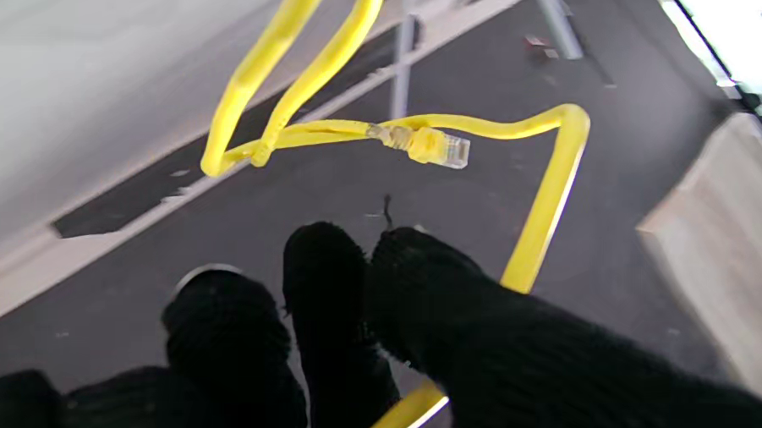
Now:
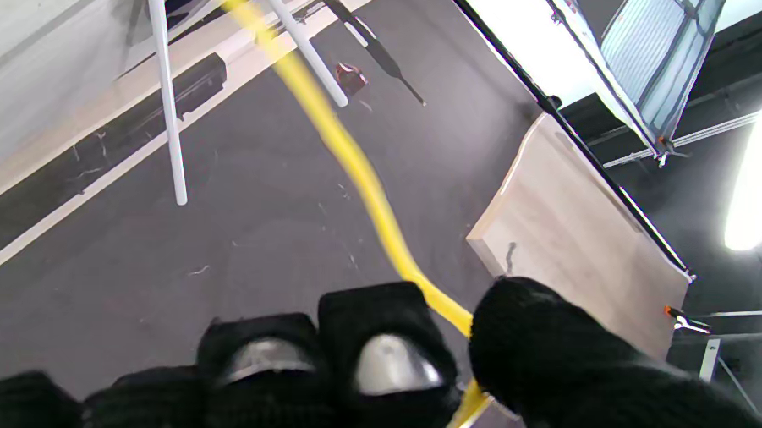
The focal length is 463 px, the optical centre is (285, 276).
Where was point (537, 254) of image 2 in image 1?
[713, 258]
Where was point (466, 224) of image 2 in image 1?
[637, 214]
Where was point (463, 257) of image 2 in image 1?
[632, 248]
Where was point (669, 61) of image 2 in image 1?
out of view
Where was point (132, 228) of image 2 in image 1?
[325, 166]
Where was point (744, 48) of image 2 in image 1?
out of view
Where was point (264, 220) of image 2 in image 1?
[440, 177]
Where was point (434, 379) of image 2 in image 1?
moved
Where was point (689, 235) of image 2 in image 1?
out of view
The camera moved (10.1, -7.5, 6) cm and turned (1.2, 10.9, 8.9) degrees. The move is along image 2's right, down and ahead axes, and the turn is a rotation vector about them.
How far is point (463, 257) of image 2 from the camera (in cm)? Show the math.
In image 1: (632, 248)
Lens distortion: small
Without the rotation = (632, 248) rotated by (-1.2, -10.9, -8.9) degrees = (504, 219)
Parallax in x = 504 - 463 = 41 px
Pixels from centre = 504 - 285 = 219 px
Depth = (focal length * move right - pixels from centre * move ahead) / parallax = (463 * 10.1 - 219 * 6) / 41 = (4676.3 - 1314) / 41 = 3362.3 / 41 = 82.0 cm
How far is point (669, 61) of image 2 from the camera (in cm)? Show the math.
In image 1: out of view, so can't triangulate
Depth by eye ≈ 160.3 cm
